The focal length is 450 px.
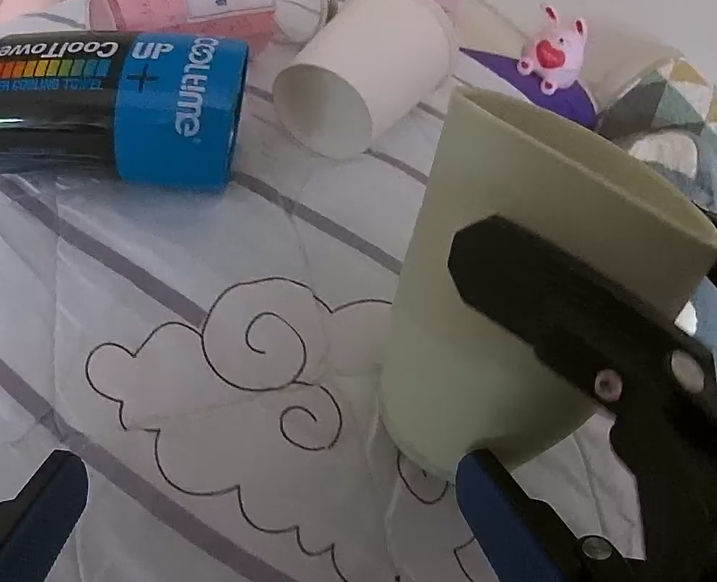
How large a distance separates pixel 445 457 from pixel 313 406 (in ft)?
0.154

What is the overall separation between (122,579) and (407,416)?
3.79 inches

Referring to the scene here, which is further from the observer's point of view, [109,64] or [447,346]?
[109,64]

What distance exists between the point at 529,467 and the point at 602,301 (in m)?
0.118

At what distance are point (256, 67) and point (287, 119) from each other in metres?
0.058

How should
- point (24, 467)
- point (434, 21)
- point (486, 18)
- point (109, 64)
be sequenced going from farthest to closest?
point (486, 18), point (434, 21), point (109, 64), point (24, 467)

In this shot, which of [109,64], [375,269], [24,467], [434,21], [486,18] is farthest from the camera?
[486,18]

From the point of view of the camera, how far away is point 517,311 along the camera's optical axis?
0.247 feet

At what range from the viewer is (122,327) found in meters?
0.136

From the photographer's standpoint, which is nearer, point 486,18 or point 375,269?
point 375,269

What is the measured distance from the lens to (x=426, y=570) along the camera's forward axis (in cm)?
12.5

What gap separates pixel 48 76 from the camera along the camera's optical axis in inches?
4.57

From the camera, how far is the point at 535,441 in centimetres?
10.4

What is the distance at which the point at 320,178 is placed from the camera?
19.9cm

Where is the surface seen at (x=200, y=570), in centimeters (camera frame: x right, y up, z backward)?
(-4.2, -8.0, -10.4)

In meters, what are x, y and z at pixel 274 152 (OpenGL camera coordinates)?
(-0.037, 0.065, -0.200)

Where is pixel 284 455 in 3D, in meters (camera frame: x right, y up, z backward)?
(-0.022, -0.051, -0.131)

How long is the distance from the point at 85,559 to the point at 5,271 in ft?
0.361

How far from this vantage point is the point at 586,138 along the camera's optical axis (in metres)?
0.121

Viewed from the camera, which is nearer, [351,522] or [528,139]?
[528,139]

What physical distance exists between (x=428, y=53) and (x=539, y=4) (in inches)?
48.70

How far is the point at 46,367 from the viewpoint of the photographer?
119 millimetres

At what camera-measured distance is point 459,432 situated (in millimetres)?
111
